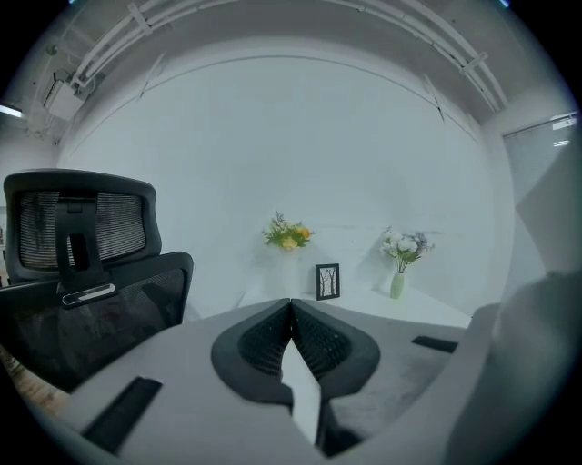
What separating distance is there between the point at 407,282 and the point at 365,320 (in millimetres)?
816

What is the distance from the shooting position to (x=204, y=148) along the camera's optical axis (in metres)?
0.544

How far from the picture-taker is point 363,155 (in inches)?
22.62

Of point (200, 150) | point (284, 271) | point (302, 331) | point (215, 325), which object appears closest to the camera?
point (215, 325)

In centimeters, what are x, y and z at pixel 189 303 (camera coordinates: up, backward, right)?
(-38.3, -59.0, -53.9)

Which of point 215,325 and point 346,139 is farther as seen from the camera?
point 346,139

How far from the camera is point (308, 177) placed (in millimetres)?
572

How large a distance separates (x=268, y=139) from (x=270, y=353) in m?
0.703

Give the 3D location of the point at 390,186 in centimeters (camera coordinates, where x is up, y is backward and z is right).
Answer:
(23.2, -59.0, 50.6)

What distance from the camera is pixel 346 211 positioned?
58.9cm

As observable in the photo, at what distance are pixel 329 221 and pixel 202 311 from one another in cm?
78.5

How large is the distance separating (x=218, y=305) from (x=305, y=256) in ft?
1.621

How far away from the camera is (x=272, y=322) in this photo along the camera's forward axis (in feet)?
0.268

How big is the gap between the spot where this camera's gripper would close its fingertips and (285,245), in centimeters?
36.2

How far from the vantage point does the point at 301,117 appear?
1.809 feet

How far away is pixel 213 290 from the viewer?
1.930 ft

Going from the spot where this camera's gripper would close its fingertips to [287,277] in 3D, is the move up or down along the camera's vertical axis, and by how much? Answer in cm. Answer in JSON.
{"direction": "down", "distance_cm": 11.5}

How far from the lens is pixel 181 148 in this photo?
1.764ft

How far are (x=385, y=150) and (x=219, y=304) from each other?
3.802ft

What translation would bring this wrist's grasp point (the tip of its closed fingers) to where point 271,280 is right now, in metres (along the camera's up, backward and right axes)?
(-0.161, -0.483, -0.093)

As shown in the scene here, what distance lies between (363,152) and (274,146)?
1.408 feet

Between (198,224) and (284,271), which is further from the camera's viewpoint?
(198,224)

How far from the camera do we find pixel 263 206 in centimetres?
57.3

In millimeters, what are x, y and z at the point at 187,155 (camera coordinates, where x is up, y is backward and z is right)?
(384, -543, -514)

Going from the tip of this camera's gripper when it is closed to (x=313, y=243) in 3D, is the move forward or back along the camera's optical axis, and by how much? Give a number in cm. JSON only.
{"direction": "forward", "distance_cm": 48.1}

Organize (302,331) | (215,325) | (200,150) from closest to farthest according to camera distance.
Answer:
1. (215,325)
2. (302,331)
3. (200,150)

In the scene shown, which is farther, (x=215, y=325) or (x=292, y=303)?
(x=292, y=303)
